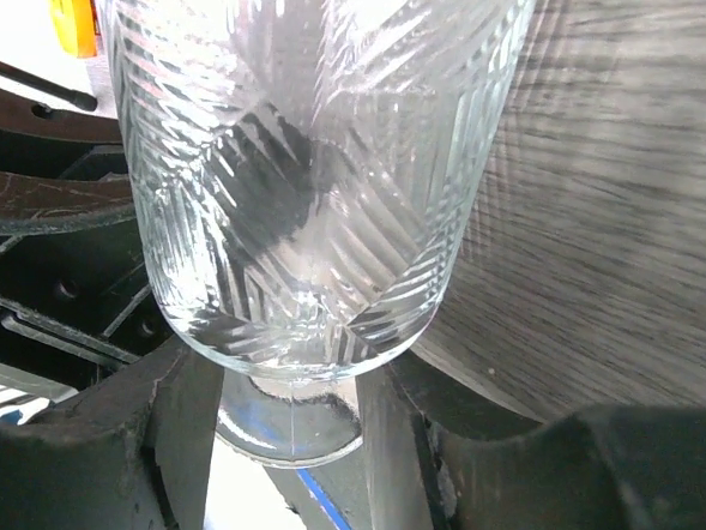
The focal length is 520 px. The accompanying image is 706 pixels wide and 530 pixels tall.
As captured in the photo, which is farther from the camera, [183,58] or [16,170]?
[16,170]

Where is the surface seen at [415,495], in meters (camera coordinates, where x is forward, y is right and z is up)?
(0.081, 0.009, -0.036)

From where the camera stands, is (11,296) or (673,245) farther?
(11,296)

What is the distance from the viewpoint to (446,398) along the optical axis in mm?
88

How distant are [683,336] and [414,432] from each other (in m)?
0.047

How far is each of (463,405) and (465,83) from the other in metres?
0.049

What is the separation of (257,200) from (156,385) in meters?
0.038

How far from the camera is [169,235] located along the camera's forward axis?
0.299 ft

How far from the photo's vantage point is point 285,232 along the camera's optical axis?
0.267 feet

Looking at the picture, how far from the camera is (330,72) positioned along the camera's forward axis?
0.066m

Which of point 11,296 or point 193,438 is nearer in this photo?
point 193,438

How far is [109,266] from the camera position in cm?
14.1

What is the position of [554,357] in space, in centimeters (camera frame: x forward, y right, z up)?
(11.3, 4.2, -1.9)

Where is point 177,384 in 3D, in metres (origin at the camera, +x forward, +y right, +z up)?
(0.091, -0.032, -0.022)

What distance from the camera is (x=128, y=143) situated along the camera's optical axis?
0.292 feet

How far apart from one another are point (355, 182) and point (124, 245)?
9.0 cm

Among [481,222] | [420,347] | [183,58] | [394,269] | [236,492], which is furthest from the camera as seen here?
[236,492]

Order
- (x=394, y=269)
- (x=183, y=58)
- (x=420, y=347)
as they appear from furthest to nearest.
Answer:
(x=420, y=347), (x=394, y=269), (x=183, y=58)

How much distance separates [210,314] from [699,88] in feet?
0.282

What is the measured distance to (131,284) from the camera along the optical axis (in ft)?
0.477

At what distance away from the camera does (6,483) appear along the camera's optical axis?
0.042 m

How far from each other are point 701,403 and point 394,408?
50 millimetres

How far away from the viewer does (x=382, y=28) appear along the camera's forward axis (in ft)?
0.208
